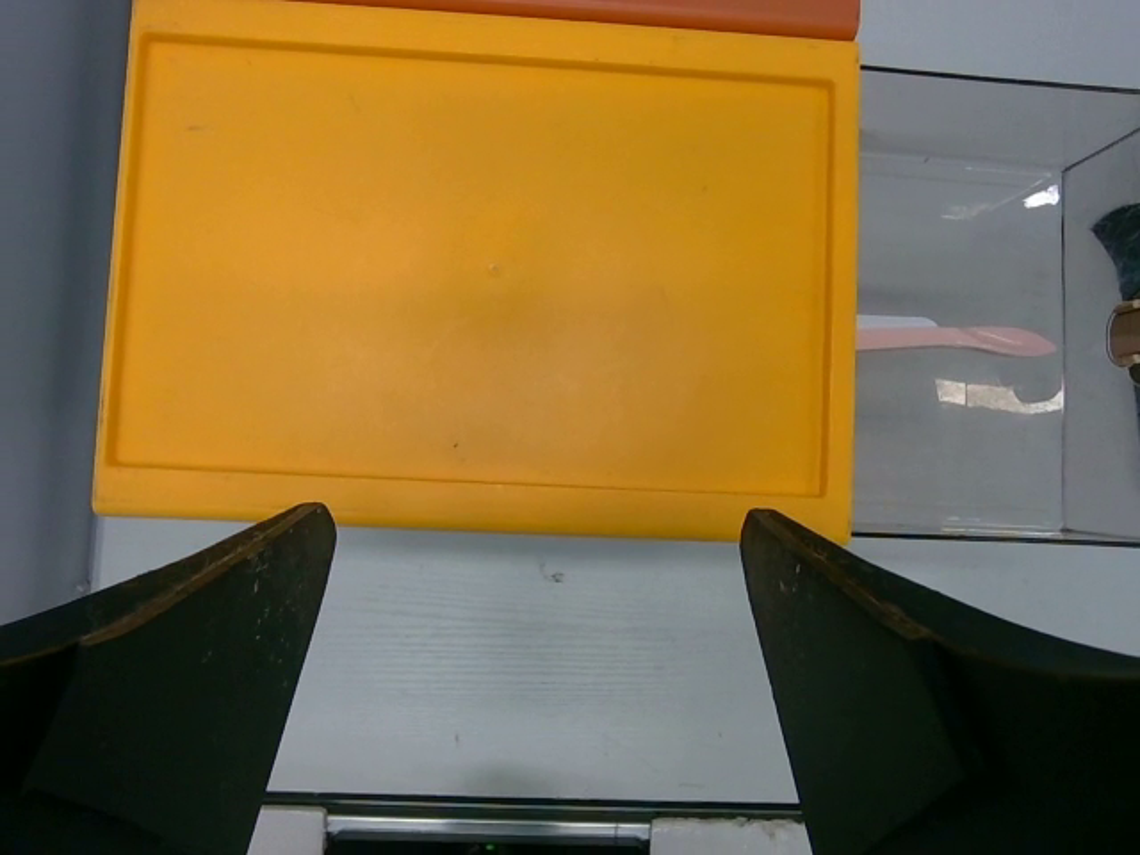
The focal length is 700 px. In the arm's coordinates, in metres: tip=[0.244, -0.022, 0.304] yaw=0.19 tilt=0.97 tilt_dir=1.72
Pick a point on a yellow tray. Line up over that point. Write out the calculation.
Yellow tray: pixel (456, 271)
Going straight down, the gripper lands at: (534, 513)
Offset right in the image ≈ -0.024 m
Offset up in the image ≈ 0.074 m
Image right, in the arm's axes = (cos(yaw), sin(yaw)) = (cos(0.19), sin(0.19)) = (0.982, 0.189)
Image up, in the arm's axes = (-sin(yaw), cos(yaw)) = (-0.189, 0.982)
Move = offset right × image right + offset up × image up = -0.024 × (0.982, 0.189) + 0.074 × (-0.189, 0.982) = (-0.038, 0.068) m
New position = tip + move = (0.244, -0.022) + (-0.038, 0.068) = (0.206, 0.046) m
Length of the move = √((-0.038)² + 0.068²) = 0.078 m
Lined up before moving (within 0.02 m)? 0.078 ≥ 0.02, so no
